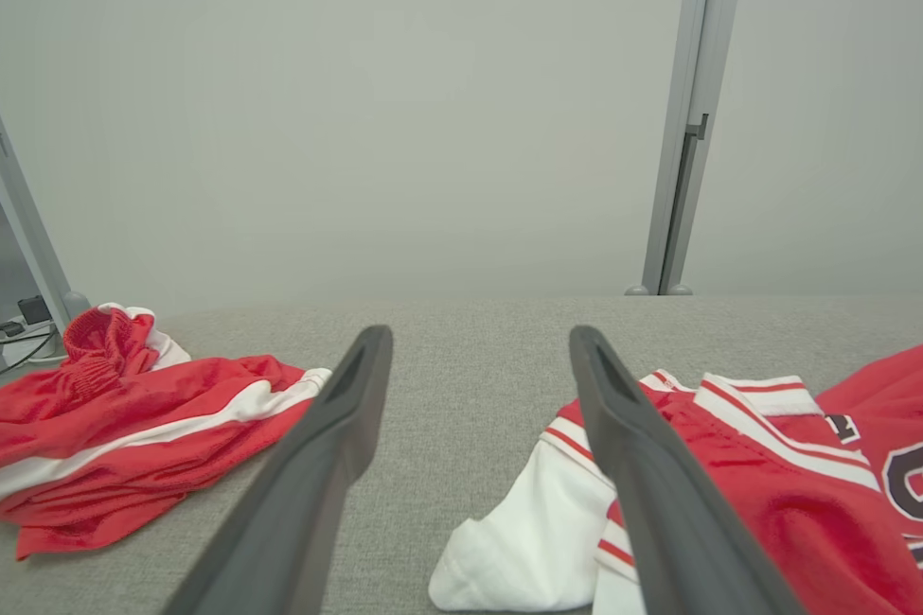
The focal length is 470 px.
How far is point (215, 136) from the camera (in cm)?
66.2
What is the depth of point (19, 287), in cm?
139.9
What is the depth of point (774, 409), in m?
0.210
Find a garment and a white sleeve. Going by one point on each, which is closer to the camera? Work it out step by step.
Garment: pixel (72, 451), depth ≈ 21.5 cm
White sleeve: pixel (518, 560), depth ≈ 19.4 cm
Compare the depths: 19.4 < 21.5
Closer: white sleeve
